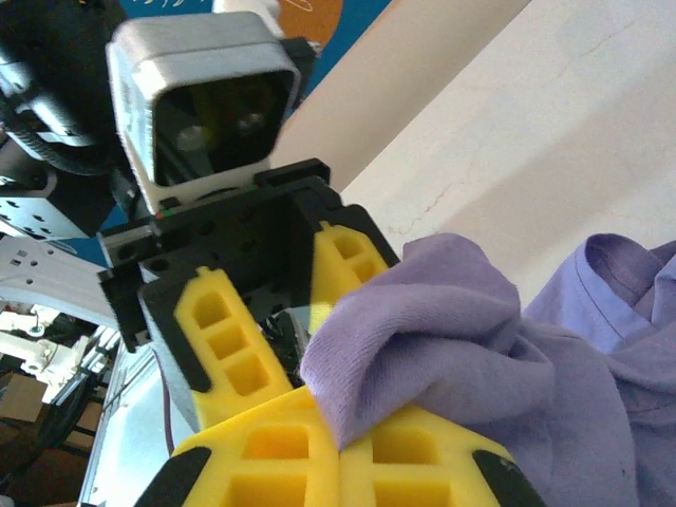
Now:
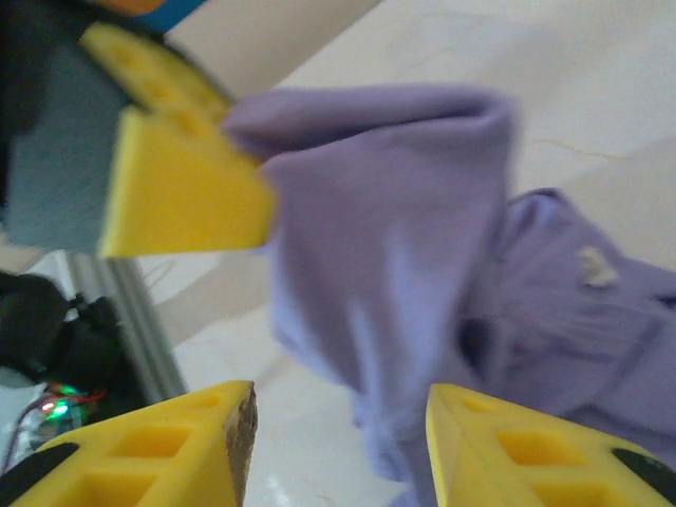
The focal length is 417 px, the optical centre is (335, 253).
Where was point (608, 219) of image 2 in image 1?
out of view
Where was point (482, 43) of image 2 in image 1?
out of view
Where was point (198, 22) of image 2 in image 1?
[356, 54]
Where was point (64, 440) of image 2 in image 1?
on the gripper
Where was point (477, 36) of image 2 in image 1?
out of view
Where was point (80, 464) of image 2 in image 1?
on the gripper
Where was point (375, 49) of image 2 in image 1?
[539, 41]
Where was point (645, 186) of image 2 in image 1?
out of view
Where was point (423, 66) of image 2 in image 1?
[598, 50]
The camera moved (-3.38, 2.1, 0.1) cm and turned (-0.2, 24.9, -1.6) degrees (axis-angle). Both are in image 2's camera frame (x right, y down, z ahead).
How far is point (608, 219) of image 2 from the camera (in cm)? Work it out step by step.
In image 1: out of view, so can't triangulate
Estimated depth ≈ 32.1 cm
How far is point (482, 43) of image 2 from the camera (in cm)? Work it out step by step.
In image 1: out of view, so can't triangulate
Estimated depth ≈ 49.9 cm
